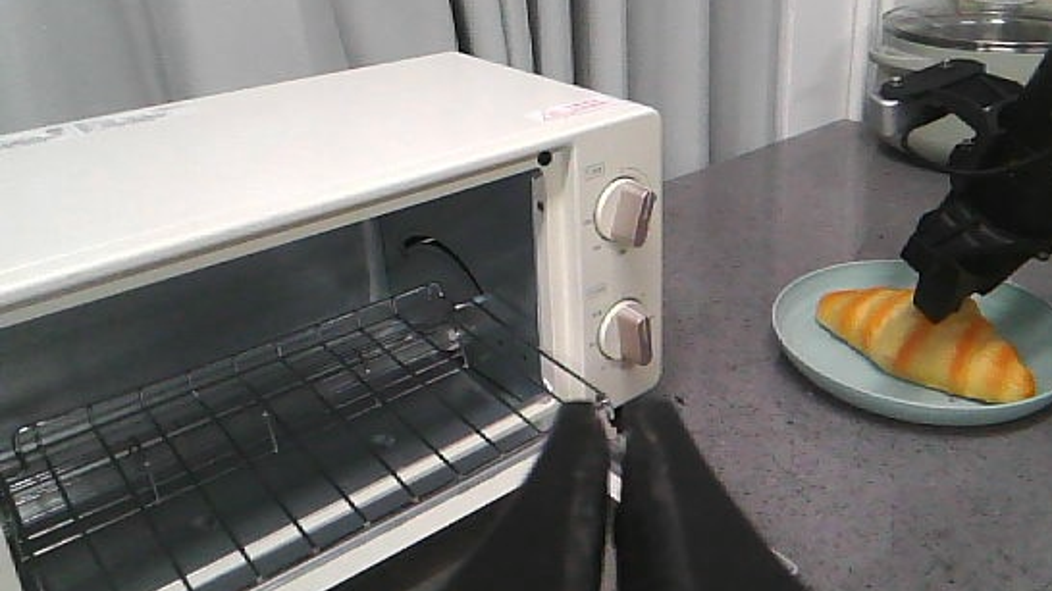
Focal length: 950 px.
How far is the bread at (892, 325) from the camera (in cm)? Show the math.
True size: about 14.3 cm
Endpoints: (820, 303), (1026, 366)
Apparent size = sqrt((1026 - 820)^2 + (366 - 303)^2) = 215 px
Distance from the camera = focal length * true size / apparent size = 950 * 14.3 / 215 = 63.2 cm
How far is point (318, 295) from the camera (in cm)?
60.5
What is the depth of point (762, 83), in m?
1.06
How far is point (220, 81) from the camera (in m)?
0.66
